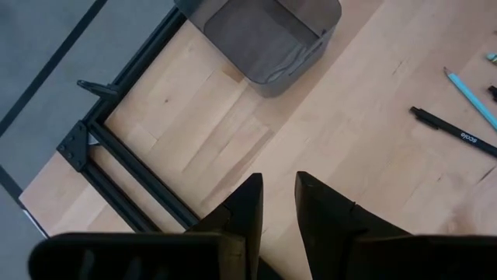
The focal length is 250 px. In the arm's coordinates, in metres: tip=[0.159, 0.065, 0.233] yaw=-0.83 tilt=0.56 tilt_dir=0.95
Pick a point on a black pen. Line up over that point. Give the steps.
Black pen: pixel (425, 117)
Spot straight below the gripper: (282, 190)
Error right in the image ≈ 0.187 m
Error up in the image ≈ 0.092 m
Image right, in the arm's axes = (cos(yaw), sin(yaw)) = (cos(-0.83), sin(-0.83)) = (0.675, -0.738)
Image up, in the arm's axes = (-sin(yaw), cos(yaw)) = (0.738, 0.675)
Move = error right * image right + error up * image up = 0.187 * (0.675, -0.738) + 0.092 * (0.738, 0.675) = (0.194, -0.076) m
Target = tip + move = (0.159, 0.065) + (0.194, -0.076) = (0.353, -0.011) m
Length of the move = sqrt(0.194^2 + (-0.076)^2) = 0.208 m
Lined up before moving (within 0.02 m)? 0.208 >= 0.02, so no
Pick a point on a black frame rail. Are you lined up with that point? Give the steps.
Black frame rail: pixel (90, 133)
Spot straight below the gripper: (282, 190)
Error right in the image ≈ -0.298 m
Error up in the image ≈ 0.091 m
Image right, in the arm's axes = (cos(yaw), sin(yaw)) = (cos(-0.83), sin(-0.83)) = (0.675, -0.738)
Image up, in the arm's axes = (-sin(yaw), cos(yaw)) = (0.738, 0.675)
Move = error right * image right + error up * image up = -0.298 * (0.675, -0.738) + 0.091 * (0.738, 0.675) = (-0.134, 0.281) m
Target = tip + move = (0.159, 0.065) + (-0.134, 0.281) = (0.025, 0.346) m
Length of the move = sqrt((-0.134)^2 + 0.281^2) = 0.311 m
Lined up (within 0.02 m)? 0.311 >= 0.02, so no
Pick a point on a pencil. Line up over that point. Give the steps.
Pencil: pixel (474, 99)
Spot straight below the gripper: (282, 190)
Error right in the image ≈ 0.247 m
Error up in the image ≈ 0.112 m
Image right, in the arm's axes = (cos(yaw), sin(yaw)) = (cos(-0.83), sin(-0.83)) = (0.675, -0.738)
Image up, in the arm's axes = (-sin(yaw), cos(yaw)) = (0.738, 0.675)
Move = error right * image right + error up * image up = 0.247 * (0.675, -0.738) + 0.112 * (0.738, 0.675) = (0.249, -0.107) m
Target = tip + move = (0.159, 0.065) + (0.249, -0.107) = (0.408, -0.042) m
Length of the move = sqrt(0.249^2 + (-0.107)^2) = 0.271 m
Lined up before moving (within 0.02 m)? 0.271 >= 0.02, so no
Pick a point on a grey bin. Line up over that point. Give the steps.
Grey bin: pixel (269, 34)
Spot straight below the gripper: (282, 190)
Error right in the image ≈ -0.012 m
Error up in the image ≈ 0.236 m
Image right, in the arm's axes = (cos(yaw), sin(yaw)) = (cos(-0.83), sin(-0.83)) = (0.675, -0.738)
Image up, in the arm's axes = (-sin(yaw), cos(yaw)) = (0.738, 0.675)
Move = error right * image right + error up * image up = -0.012 * (0.675, -0.738) + 0.236 * (0.738, 0.675) = (0.166, 0.168) m
Target = tip + move = (0.159, 0.065) + (0.166, 0.168) = (0.325, 0.233) m
Length of the move = sqrt(0.166^2 + 0.168^2) = 0.236 m
Lined up before moving (within 0.02 m)? 0.236 >= 0.02, so no
